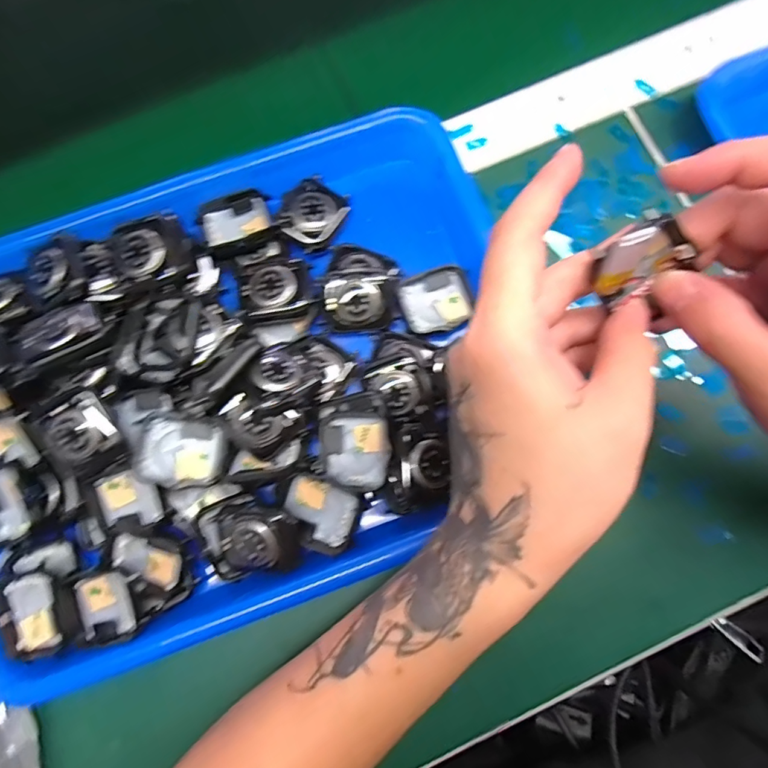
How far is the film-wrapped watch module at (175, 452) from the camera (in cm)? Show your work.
Endpoints: (134, 451), (228, 451)
True size ≈ 5.0 cm
Size in the image = 228 - 134 = 94 px
Focal length ≈ 480 px
Distance = focal length · true size / size in the image = 480 · 5.0 / 94 = 25.5 cm
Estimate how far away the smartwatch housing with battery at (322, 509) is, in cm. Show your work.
Endpoints: (284, 499), (355, 531)
True size ≈ 4.2 cm
Size in the image = √((355 - 284)² + (531 - 499)²) = 78 px
Distance = focal length · true size / size in the image = 480 · 4.2 / 78 = 25.8 cm
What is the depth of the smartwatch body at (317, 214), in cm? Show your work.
Endpoints: (328, 187), (289, 240)
True size ≈ 4.0 cm
Size in the image = √((328 - 289)² + (240 - 187)²) = 66 px
Distance = focal length · true size / size in the image = 480 · 4.0 / 66 = 29.1 cm
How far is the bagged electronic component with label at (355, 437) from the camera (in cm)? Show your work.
Endpoints: (357, 393), (358, 492)
True size ≈ 5.5 cm
Size in the image = √((358 - 357)² + (492 - 393)²) = 99 px
Distance = focal length · true size / size in the image = 480 · 5.5 / 99 = 26.7 cm
